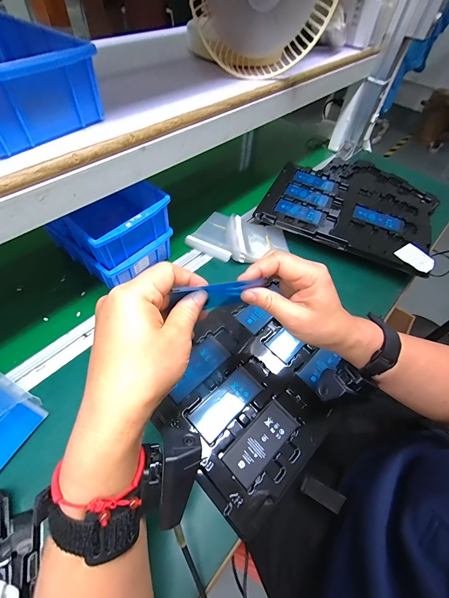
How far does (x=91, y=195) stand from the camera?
0.988 feet

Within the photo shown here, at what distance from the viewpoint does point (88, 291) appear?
44.6 centimetres

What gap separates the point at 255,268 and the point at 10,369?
0.347 m

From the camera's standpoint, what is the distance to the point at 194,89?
44.1cm

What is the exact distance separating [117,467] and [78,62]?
338 mm

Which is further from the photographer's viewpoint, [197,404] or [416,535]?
[197,404]

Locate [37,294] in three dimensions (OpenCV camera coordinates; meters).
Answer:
(-0.302, -0.008, 0.442)

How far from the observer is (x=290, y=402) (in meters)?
0.368

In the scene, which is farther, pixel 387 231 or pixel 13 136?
pixel 387 231

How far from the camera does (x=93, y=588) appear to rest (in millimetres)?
164

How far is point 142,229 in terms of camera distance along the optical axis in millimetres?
408

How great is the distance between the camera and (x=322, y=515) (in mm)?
384

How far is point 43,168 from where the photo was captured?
25.2cm

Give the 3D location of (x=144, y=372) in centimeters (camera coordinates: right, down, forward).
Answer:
(-4.7, 4.3, 16.2)

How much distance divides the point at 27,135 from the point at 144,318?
222mm

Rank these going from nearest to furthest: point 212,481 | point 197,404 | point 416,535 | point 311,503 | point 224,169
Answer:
1. point 416,535
2. point 212,481
3. point 197,404
4. point 311,503
5. point 224,169

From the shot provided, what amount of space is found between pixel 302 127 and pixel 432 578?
97.0cm

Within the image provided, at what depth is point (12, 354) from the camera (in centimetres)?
37.3

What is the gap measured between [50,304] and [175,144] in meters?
0.307

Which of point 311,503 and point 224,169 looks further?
point 224,169

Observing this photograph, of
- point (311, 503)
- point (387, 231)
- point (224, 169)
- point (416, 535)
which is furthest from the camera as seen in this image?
point (224, 169)

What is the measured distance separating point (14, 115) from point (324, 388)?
39.1 centimetres

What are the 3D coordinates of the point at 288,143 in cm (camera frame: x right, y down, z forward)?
(20.5, -50.4, 88.4)
